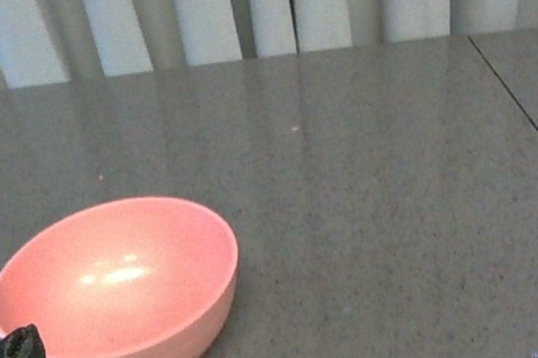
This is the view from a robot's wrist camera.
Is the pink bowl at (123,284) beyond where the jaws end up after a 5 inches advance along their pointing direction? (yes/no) yes
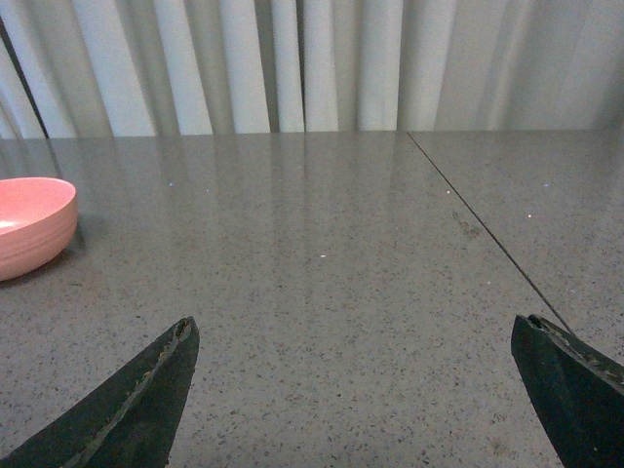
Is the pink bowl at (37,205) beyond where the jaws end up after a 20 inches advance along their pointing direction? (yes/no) no
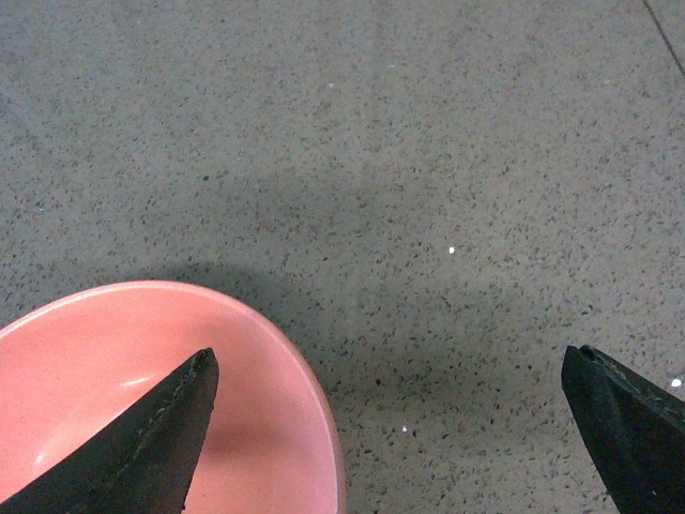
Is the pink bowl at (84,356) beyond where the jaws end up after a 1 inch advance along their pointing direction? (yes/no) yes
